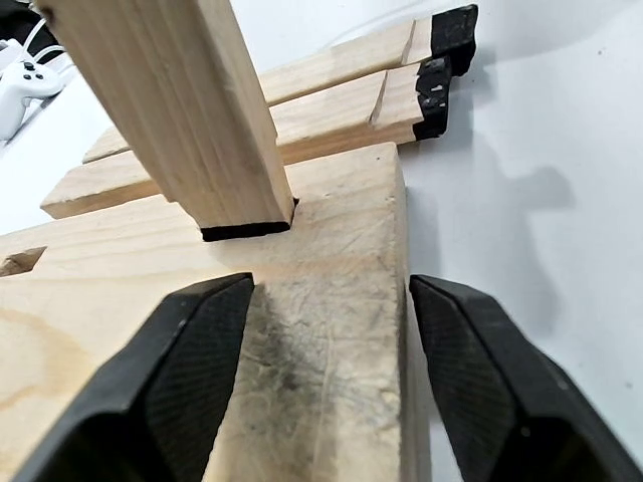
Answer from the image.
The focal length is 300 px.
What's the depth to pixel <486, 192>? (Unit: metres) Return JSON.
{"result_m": 0.135}

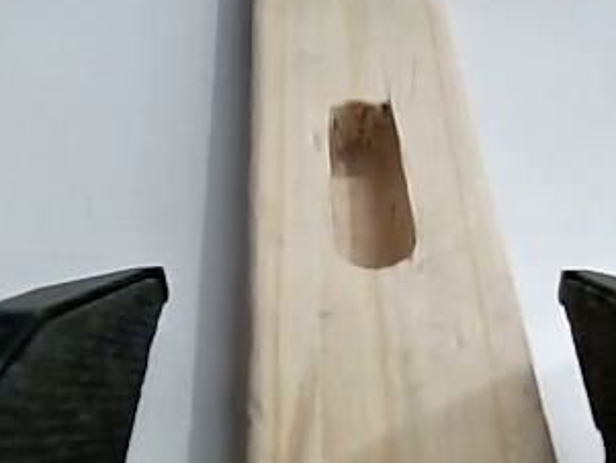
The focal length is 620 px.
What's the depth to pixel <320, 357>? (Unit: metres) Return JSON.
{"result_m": 0.088}

